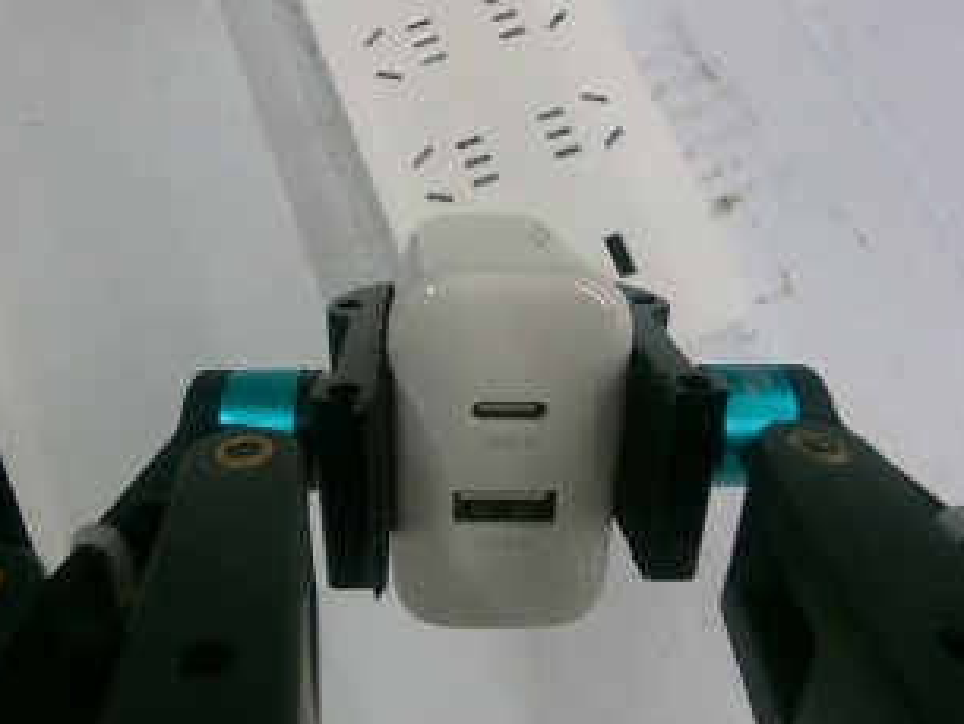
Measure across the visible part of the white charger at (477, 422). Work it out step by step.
True span ≈ 3.1 cm
Edges: (396, 422), (621, 422)
Span in pixels = 621 - 396 = 225 px
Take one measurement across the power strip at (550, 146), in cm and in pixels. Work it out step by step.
True span ≈ 8.6 cm
Edges: (389, 227), (649, 97)
Span in pixels = sqrt((649 - 389)^2 + (227 - 97)^2) = 291 px
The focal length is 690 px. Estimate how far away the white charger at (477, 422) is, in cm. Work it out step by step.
Depth = focal length * true span / span in pixels = 690 * 3.1 / 225 = 9.5 cm
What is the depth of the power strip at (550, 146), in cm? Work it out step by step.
Depth = focal length * true span / span in pixels = 690 * 8.6 / 291 = 20.4 cm
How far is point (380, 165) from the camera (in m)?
0.196
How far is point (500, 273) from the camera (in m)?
0.090
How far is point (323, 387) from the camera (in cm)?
8.4
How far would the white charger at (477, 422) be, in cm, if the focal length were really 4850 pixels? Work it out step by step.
Depth = focal length * true span / span in pixels = 4850 * 3.1 / 225 = 66.8 cm
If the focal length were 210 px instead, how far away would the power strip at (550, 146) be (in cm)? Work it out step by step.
Depth = focal length * true span / span in pixels = 210 * 8.6 / 291 = 6.2 cm
